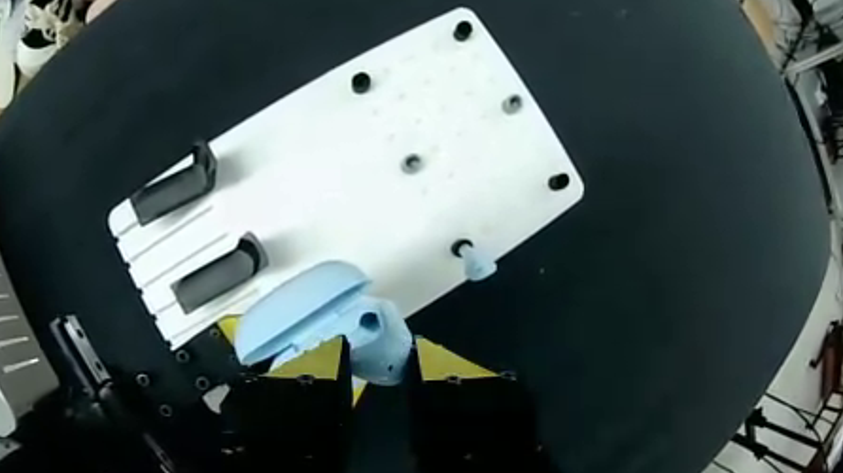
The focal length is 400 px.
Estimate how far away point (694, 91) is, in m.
0.28
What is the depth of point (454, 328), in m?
0.25
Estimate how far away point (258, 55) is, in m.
0.26
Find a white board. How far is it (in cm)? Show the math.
Pixel: (316, 182)
Opposite edges: (280, 100), (407, 317)
Size in pixels = √((407 − 280)² + (317 − 100)²) = 251 px
True size ≈ 16.0 cm
Depth = focal length × true size ÷ size in pixels = 400 × 16.0 ÷ 251 = 25.5 cm
